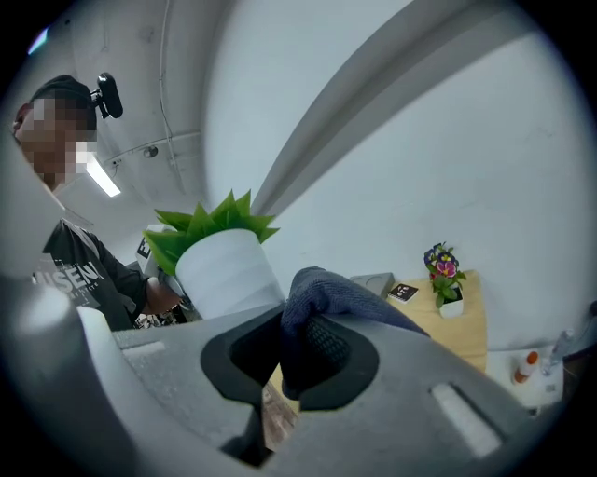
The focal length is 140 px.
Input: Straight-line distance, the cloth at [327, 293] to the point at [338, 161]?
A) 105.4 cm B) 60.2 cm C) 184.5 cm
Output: B
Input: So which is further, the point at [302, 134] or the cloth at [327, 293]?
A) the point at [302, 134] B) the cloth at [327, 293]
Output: A
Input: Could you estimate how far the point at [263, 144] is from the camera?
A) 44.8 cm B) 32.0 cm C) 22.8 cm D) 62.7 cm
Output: D
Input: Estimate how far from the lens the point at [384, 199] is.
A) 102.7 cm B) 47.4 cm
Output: B
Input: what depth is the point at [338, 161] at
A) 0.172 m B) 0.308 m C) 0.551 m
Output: C
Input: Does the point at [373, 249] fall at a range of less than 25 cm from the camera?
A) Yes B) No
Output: B
